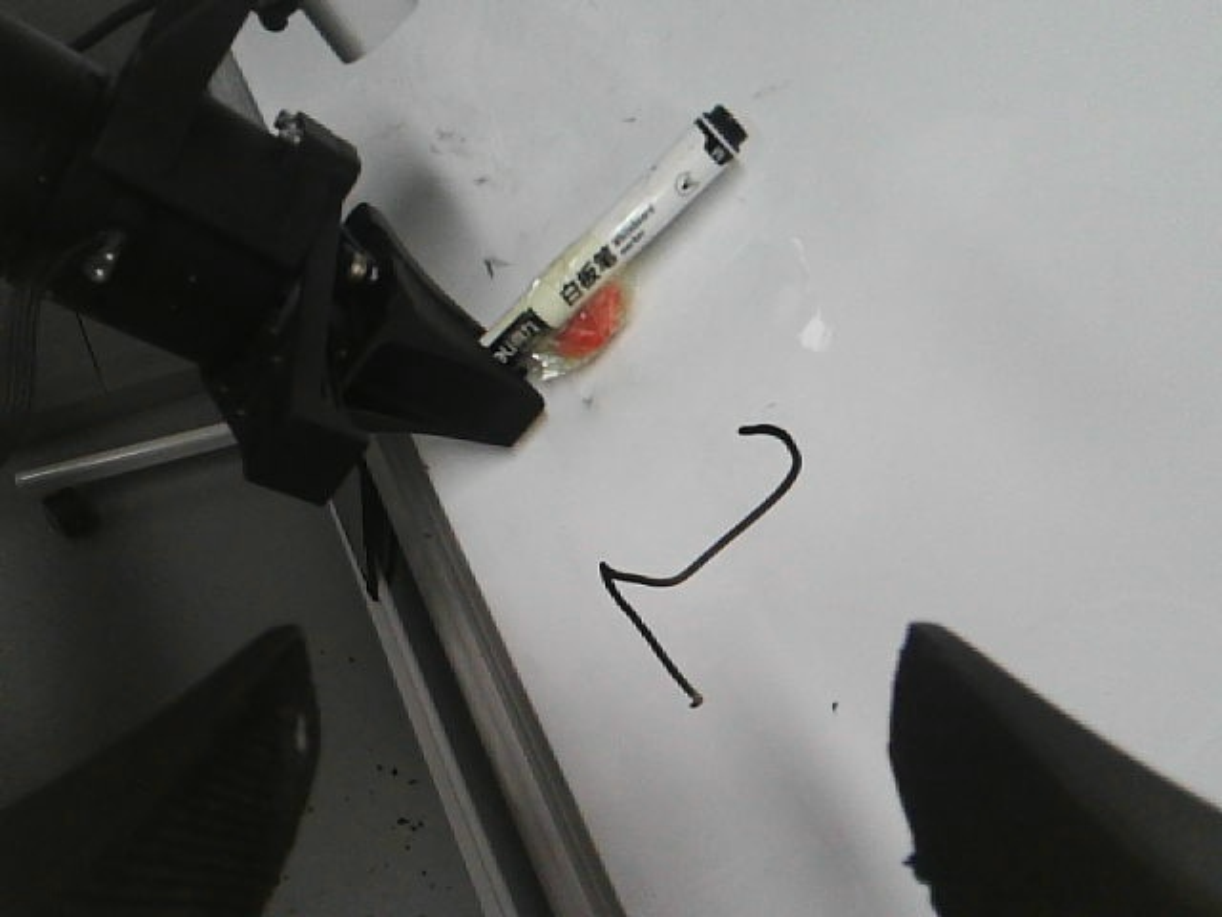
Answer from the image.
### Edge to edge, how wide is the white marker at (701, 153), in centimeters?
1.5

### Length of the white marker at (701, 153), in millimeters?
98

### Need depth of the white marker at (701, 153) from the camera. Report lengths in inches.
10.4

